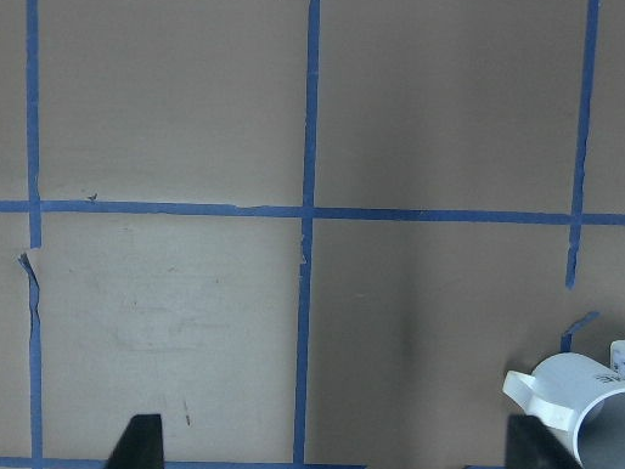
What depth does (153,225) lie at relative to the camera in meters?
0.493

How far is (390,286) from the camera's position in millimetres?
512

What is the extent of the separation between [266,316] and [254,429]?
0.107 metres

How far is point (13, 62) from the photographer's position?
1.542ft

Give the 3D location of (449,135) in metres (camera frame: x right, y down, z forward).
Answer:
(0.120, -0.087, 0.500)

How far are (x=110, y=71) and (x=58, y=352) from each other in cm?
25.5

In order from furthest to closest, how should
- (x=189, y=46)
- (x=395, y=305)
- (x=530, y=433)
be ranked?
(x=395, y=305) > (x=189, y=46) > (x=530, y=433)

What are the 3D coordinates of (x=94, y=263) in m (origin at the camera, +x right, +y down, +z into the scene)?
(-0.194, 0.025, 0.493)

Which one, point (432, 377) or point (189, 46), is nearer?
point (189, 46)

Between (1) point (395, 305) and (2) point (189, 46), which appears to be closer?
(2) point (189, 46)

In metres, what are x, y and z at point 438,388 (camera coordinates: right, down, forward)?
(0.115, 0.141, 0.525)

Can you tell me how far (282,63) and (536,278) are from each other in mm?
297

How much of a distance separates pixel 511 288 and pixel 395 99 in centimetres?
20.0

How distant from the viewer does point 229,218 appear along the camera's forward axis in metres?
0.496

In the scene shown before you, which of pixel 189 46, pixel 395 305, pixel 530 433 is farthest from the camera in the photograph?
pixel 395 305

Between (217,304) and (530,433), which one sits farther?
(217,304)

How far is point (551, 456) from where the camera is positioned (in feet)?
0.413

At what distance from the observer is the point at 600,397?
0.437m

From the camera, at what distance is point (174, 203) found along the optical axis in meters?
0.492

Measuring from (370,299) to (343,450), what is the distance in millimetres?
144

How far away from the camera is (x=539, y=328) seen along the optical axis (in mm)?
526

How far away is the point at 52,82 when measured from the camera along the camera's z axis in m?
0.474

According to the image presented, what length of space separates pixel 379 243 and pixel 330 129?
0.363 ft
